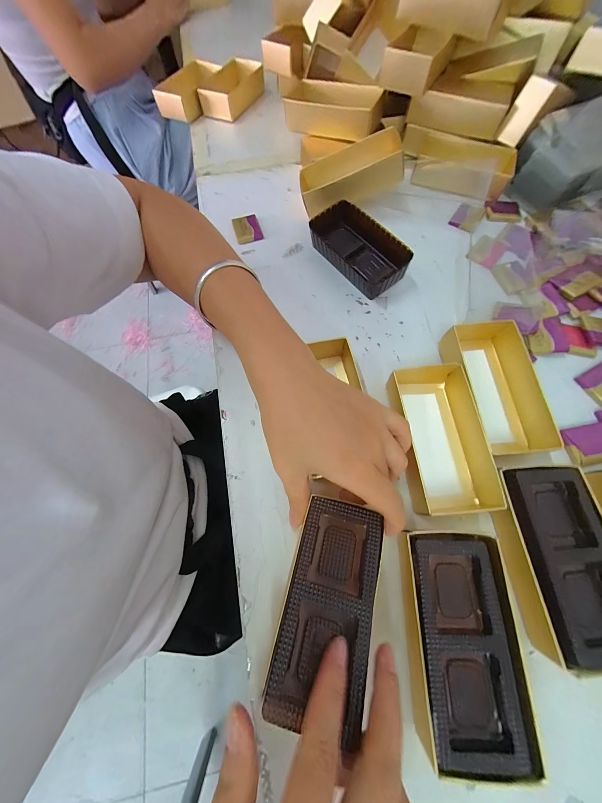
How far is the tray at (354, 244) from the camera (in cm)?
29.7
